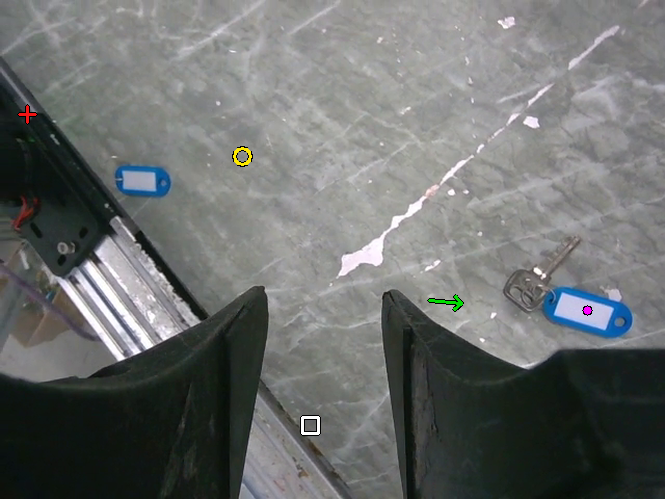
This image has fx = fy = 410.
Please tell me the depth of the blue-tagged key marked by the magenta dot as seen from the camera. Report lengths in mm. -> 238 millimeters
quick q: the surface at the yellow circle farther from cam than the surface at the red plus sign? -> no
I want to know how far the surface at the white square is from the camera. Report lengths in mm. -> 302 millimeters
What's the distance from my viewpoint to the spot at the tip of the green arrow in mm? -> 261 millimeters
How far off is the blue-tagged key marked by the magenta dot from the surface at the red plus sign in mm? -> 446 millimeters
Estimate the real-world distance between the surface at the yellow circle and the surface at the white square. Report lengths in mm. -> 203 millimeters
